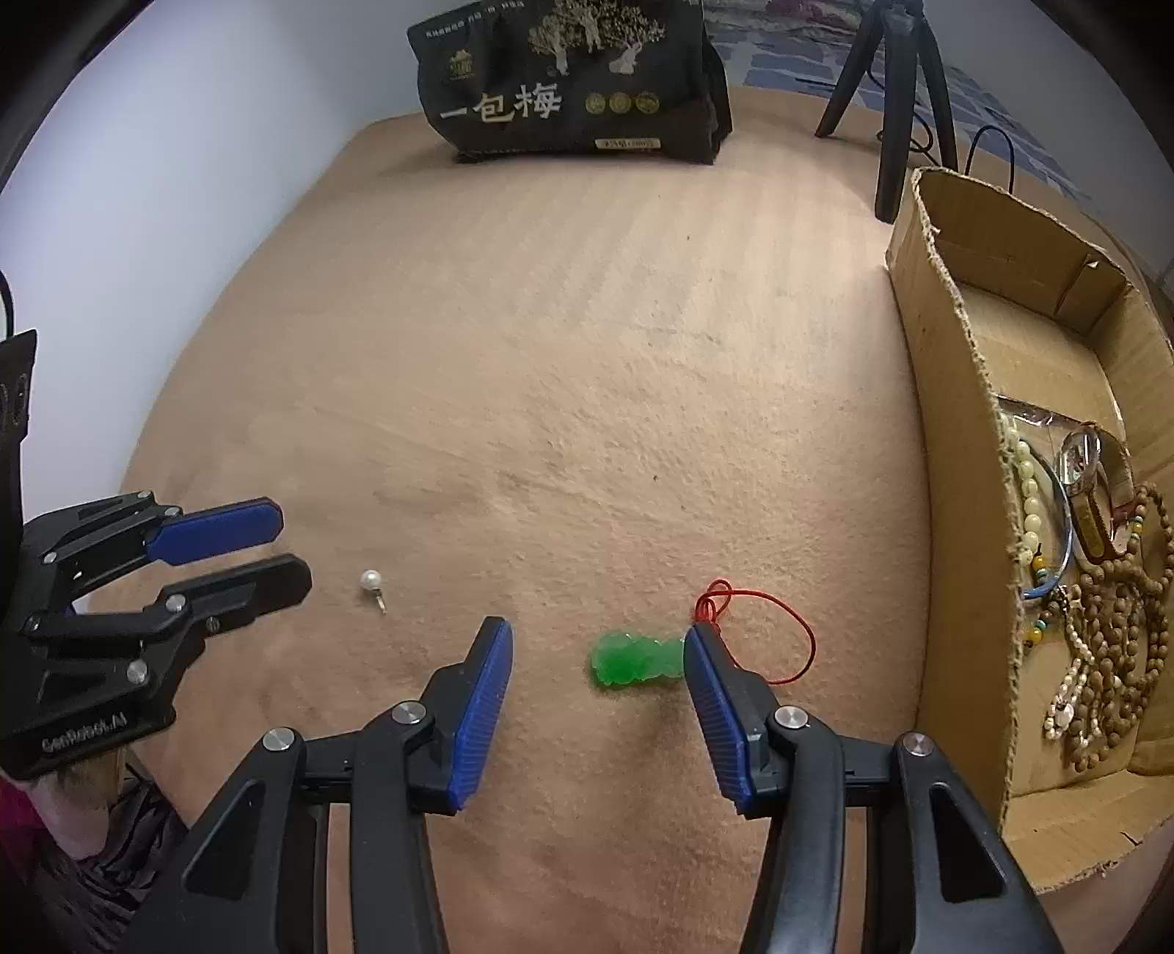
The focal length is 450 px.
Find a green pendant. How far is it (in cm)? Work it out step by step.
Pixel: (621, 657)
Edge pixels: (637, 635), (637, 682)
Size in the image = 682 - 635 = 47 px
True size ≈ 1.5 cm
Distance from the camera = focal length × true size / size in the image = 450 × 1.5 / 47 = 14.4 cm
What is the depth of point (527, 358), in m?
0.188
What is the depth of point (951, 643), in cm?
9.6
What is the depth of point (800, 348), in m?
0.164
